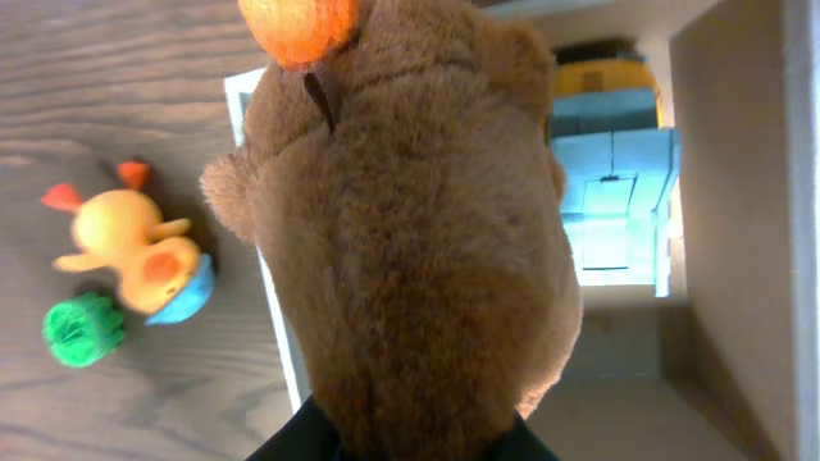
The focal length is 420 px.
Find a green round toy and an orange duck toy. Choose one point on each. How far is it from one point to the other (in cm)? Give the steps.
Green round toy: pixel (83, 332), depth ~ 30.4 cm
Orange duck toy: pixel (132, 243), depth ~ 25.8 cm
Gap across the image ~ 9.5 cm
Depth gap = 30.4 - 25.8 = 4.6 cm
Straight-line distance = sqrt(gap across the image**2 + depth gap**2) = sqrt(9.5**2 + 4.6**2) = 10.6 cm
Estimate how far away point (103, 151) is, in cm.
30.2
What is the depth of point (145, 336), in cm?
32.4
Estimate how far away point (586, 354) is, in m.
0.241
